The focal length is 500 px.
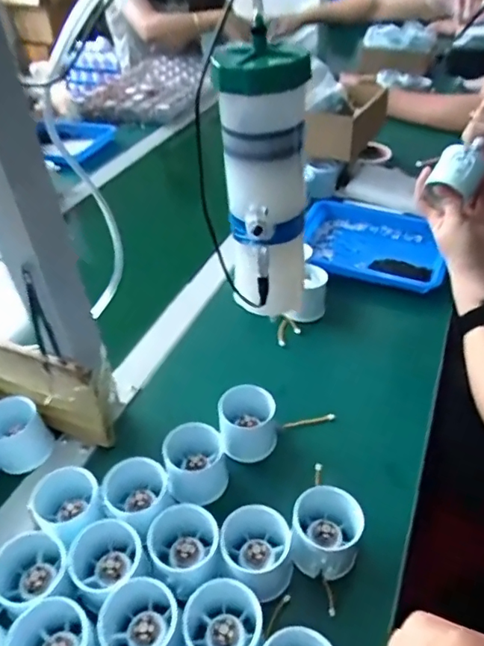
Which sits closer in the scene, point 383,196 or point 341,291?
point 341,291

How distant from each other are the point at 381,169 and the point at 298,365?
534 mm

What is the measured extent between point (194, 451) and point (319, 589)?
6.20 inches

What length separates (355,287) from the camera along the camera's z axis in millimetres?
691

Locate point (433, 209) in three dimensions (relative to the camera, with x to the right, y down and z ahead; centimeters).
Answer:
(23.4, -13.8, 61.3)

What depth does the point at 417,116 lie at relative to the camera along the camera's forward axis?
1.214m

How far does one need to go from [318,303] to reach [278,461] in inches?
8.38

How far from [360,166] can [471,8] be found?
89.2 centimetres

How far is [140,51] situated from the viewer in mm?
1809

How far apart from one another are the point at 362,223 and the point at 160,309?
0.608 m

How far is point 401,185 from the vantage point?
890 mm

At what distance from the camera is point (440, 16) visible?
1597mm

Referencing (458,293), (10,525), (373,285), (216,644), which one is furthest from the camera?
(373,285)

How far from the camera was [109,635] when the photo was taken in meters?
0.360

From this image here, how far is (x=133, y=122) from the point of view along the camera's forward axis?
1.247 meters

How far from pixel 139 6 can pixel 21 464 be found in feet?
5.172

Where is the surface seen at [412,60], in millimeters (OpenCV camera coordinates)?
(555, -851, 1635)

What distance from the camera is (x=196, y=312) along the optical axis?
585 mm

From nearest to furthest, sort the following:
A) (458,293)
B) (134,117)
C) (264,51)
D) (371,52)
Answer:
(264,51), (458,293), (134,117), (371,52)

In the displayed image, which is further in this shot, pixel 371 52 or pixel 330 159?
pixel 371 52

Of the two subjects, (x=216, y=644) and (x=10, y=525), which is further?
(x=10, y=525)

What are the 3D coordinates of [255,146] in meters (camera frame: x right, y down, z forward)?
(0.009, -0.112, 0.318)

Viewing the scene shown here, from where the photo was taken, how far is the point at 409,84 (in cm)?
126.4
